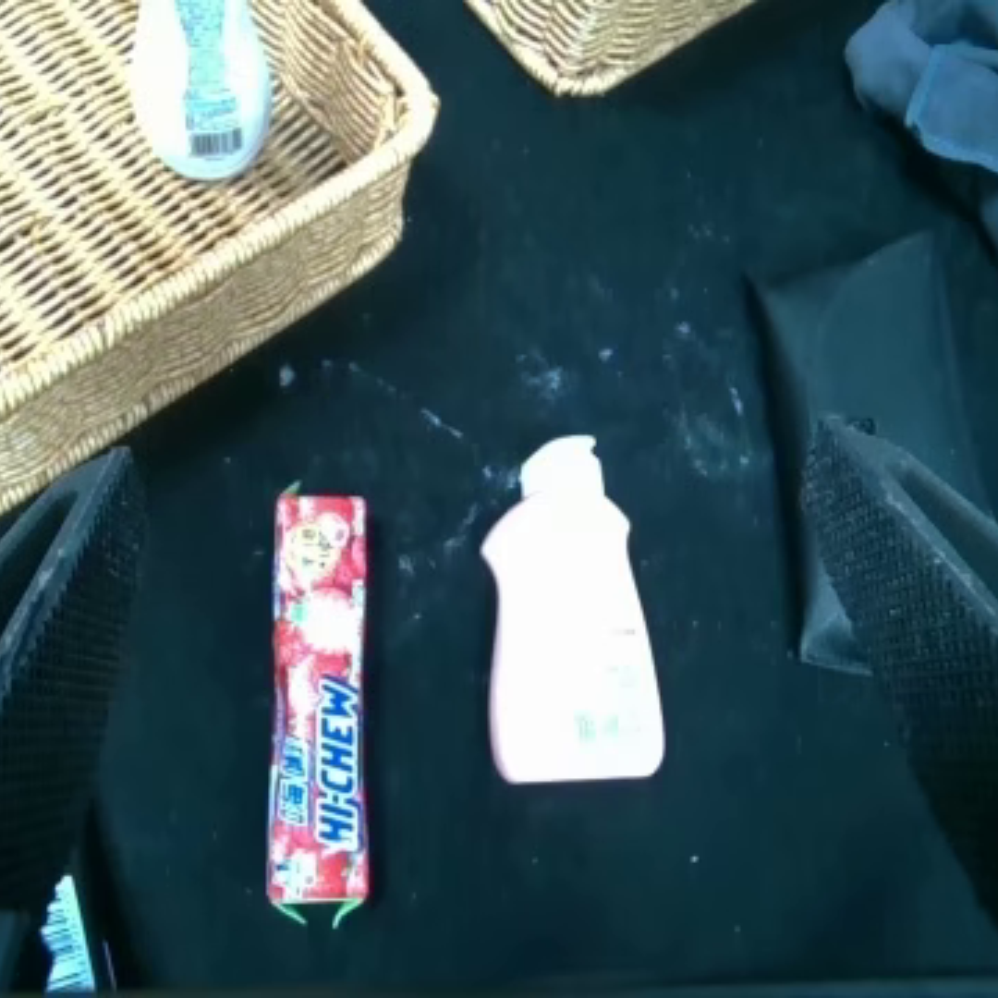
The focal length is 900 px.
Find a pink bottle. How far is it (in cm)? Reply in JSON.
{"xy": [572, 658], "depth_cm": 28.3}
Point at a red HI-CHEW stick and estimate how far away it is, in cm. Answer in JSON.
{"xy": [317, 702], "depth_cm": 27.7}
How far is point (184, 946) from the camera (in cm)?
26.7
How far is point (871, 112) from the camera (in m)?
0.416
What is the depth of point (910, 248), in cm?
35.0
